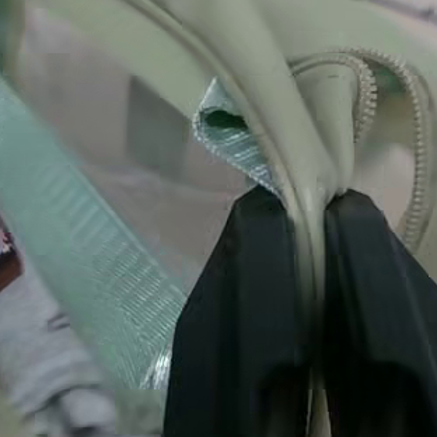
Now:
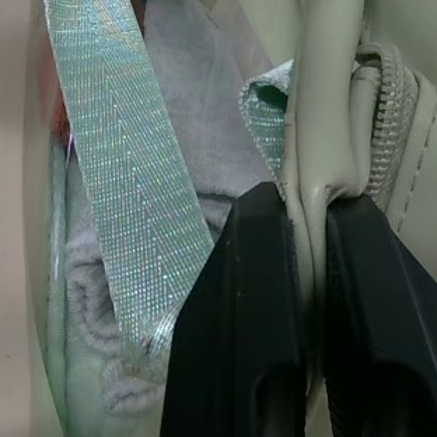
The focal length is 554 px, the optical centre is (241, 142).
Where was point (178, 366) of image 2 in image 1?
on the gripper
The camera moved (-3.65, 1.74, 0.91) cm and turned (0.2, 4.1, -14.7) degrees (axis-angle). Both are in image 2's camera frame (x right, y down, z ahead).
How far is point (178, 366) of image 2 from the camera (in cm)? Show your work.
In image 1: it moves with the camera, so can't triangulate
Depth by eye ≈ 6.2 cm
